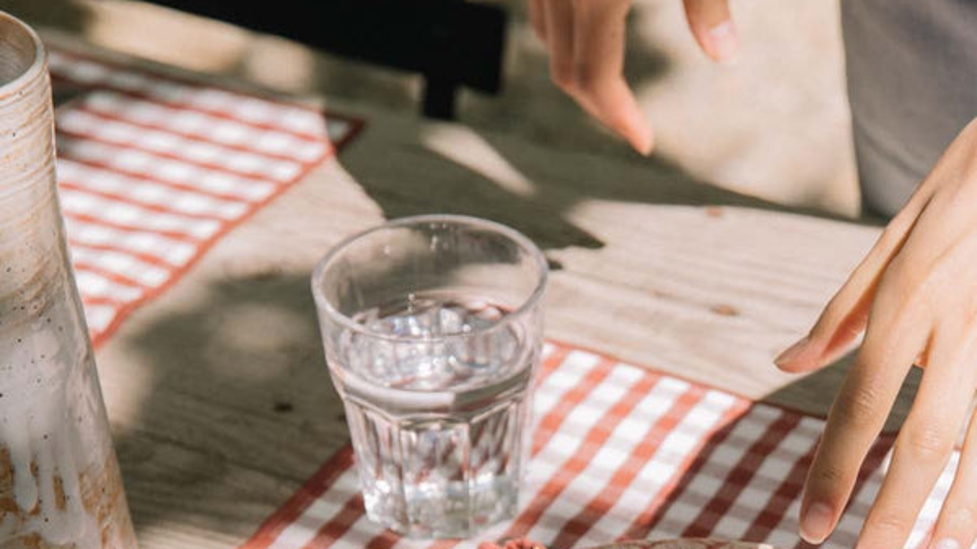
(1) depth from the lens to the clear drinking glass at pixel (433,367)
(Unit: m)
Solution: 1.077 metres from the camera.
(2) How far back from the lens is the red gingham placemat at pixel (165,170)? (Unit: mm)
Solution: Around 1256 millimetres.
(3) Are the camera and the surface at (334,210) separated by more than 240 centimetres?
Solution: No.
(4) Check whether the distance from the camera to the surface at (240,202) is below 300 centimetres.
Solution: Yes.
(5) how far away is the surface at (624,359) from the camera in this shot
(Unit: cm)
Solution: 116.0 centimetres.
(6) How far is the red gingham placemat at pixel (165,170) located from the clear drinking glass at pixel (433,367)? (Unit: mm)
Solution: It comes to 242 millimetres.
